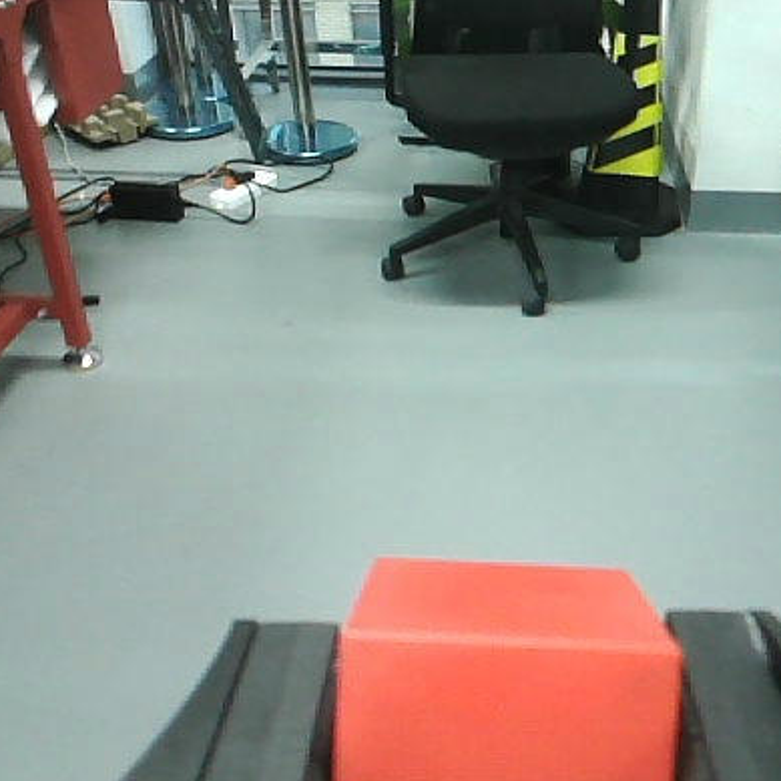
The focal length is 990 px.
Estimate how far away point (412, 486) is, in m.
1.687
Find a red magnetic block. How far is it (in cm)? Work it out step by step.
Pixel: (504, 721)
Edges: (336, 743), (675, 747)
Size in the image = √((675 - 336)² + (747 - 743)²) = 339 px
True size ≈ 3.2 cm
Depth = focal length · true size / size in the image = 990 · 3.2 / 339 = 9.3 cm
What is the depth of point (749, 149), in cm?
243.4
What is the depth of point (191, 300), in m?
2.244
